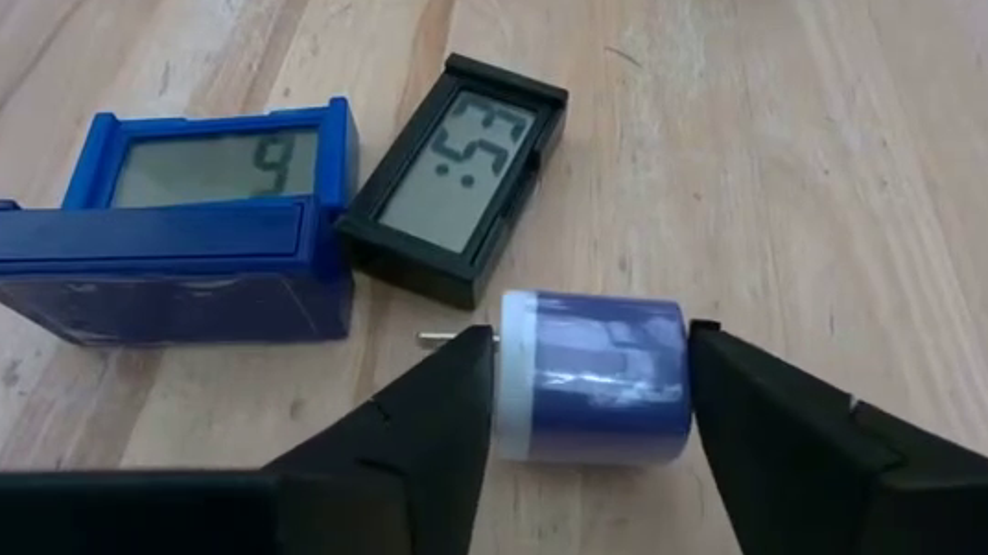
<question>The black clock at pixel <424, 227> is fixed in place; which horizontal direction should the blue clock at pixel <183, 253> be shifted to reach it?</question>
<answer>right</answer>
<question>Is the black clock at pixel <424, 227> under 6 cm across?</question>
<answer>yes</answer>
